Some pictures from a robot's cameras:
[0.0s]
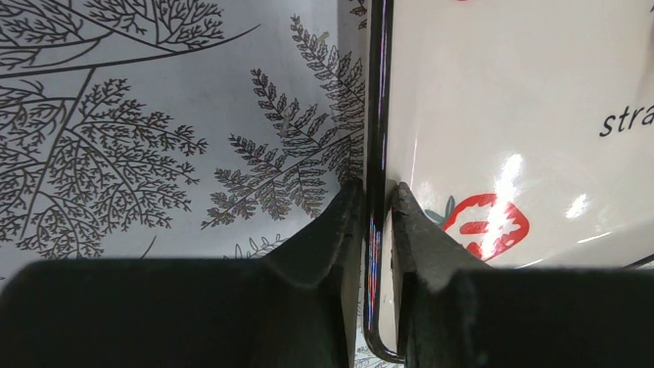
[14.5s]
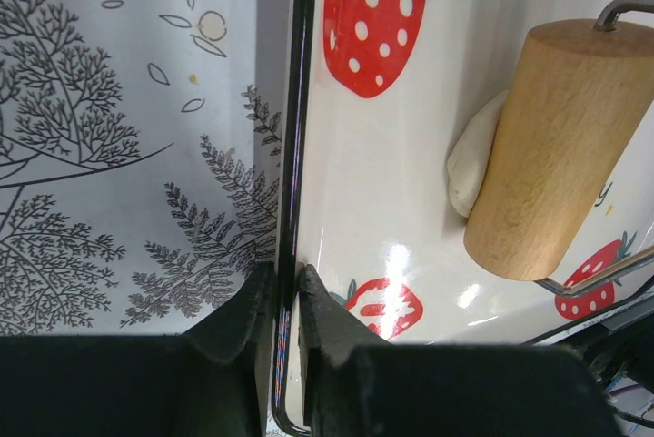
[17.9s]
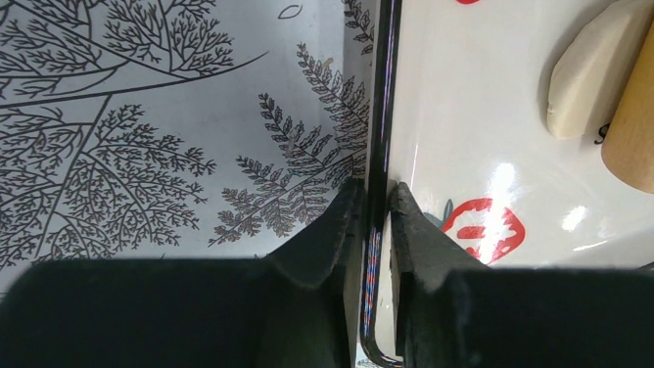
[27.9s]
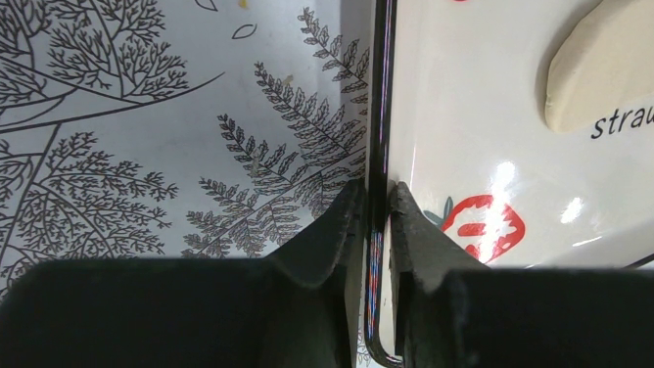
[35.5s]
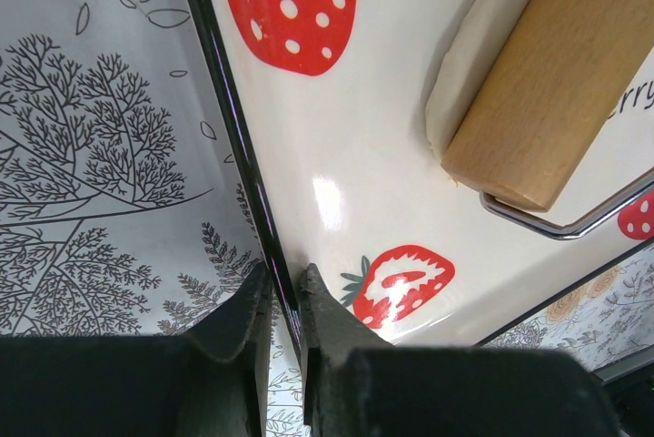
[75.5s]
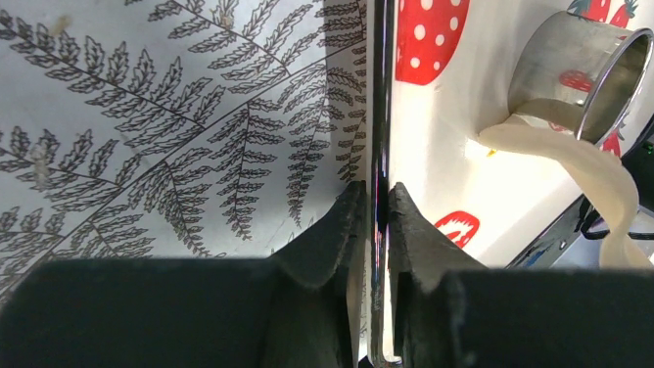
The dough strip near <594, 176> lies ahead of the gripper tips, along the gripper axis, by 0.006 metres.
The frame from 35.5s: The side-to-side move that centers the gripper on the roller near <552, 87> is 0.091 metres right.
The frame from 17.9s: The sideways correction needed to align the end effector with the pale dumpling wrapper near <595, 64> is 0.084 metres right.
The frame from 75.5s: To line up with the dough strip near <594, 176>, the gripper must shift right.
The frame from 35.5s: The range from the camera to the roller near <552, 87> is 0.131 metres.
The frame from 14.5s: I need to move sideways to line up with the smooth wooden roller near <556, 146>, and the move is 0.096 metres right.
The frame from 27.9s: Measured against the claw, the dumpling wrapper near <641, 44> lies right.
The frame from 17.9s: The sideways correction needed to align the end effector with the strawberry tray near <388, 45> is 0.004 metres right.
